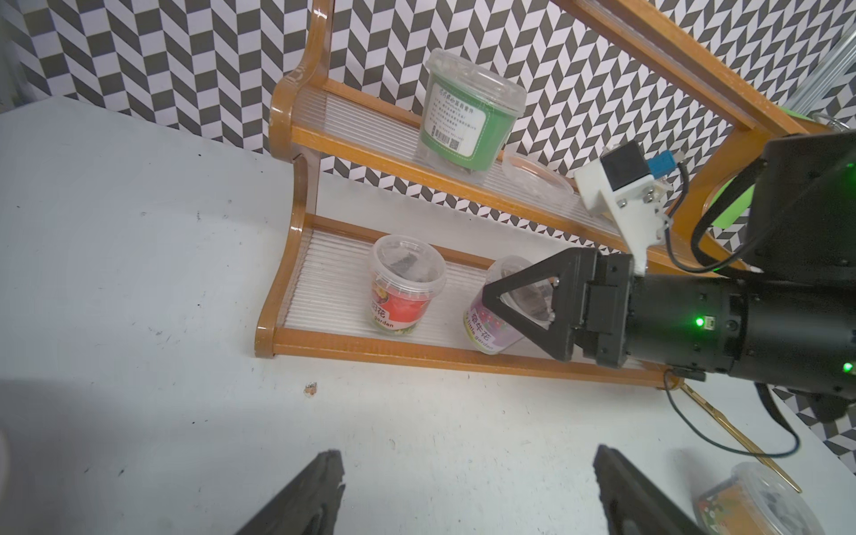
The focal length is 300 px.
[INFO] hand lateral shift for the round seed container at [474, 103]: right by 0.014 metres
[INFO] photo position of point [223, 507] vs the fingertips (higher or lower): lower
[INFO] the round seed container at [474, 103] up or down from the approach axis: up
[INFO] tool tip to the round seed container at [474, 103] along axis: 0.174 metres
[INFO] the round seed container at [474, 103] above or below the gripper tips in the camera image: above
